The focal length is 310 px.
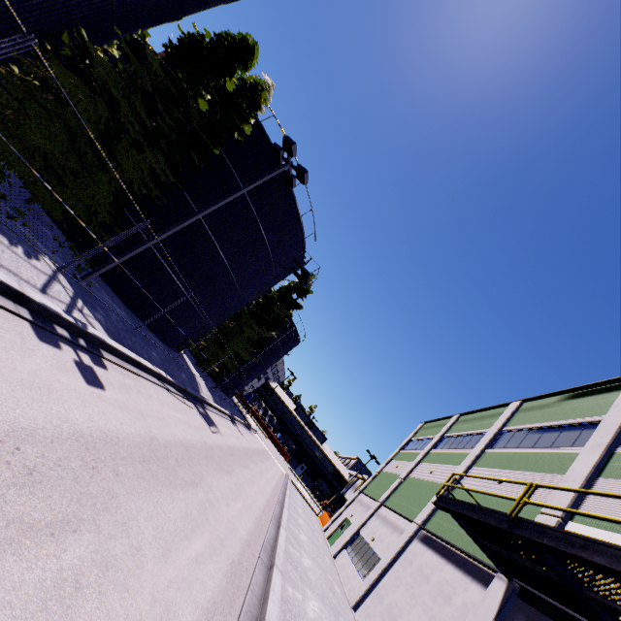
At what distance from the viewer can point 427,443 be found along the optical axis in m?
28.2

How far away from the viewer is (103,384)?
719 cm

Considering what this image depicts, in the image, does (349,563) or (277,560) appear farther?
(349,563)

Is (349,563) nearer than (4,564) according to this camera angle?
No

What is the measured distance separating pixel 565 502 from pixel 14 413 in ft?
48.5

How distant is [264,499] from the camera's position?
15266mm

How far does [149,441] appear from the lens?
7367mm

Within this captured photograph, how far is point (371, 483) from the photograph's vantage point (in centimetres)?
3106

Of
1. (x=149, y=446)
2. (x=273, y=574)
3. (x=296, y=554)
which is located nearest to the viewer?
(x=149, y=446)

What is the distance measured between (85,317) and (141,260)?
7775 mm

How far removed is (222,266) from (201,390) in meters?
9.44

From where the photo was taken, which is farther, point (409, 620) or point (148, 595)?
point (409, 620)

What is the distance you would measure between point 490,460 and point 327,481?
6124cm

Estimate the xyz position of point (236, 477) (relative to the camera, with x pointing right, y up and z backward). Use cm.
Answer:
(-309, -697, -1293)

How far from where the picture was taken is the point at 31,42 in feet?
19.7

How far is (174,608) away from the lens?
415 cm

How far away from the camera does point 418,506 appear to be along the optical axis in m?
19.0

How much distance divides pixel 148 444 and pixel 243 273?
49.8 ft

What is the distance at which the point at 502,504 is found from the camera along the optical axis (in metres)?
13.1

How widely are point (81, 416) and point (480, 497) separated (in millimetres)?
16810

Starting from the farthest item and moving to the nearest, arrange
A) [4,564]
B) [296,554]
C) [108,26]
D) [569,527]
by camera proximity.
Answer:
[296,554]
[108,26]
[569,527]
[4,564]

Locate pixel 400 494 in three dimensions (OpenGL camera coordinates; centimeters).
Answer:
(659, -1351, -2281)

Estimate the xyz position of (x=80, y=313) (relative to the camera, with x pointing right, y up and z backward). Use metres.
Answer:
(-7.17, -0.11, -9.66)
